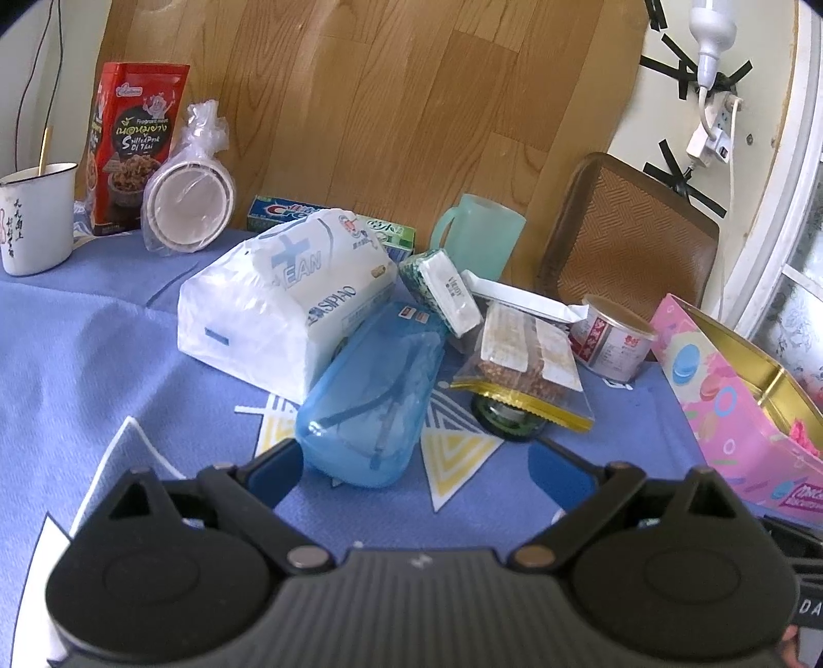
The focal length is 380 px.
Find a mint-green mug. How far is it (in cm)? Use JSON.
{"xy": [484, 233], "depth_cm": 39.7}
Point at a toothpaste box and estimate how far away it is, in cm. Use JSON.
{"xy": [267, 212], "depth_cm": 38.7}
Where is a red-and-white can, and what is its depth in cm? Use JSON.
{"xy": [612, 341], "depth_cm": 30.9}
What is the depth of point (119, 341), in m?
0.170
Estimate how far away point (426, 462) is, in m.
0.181
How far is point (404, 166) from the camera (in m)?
0.442
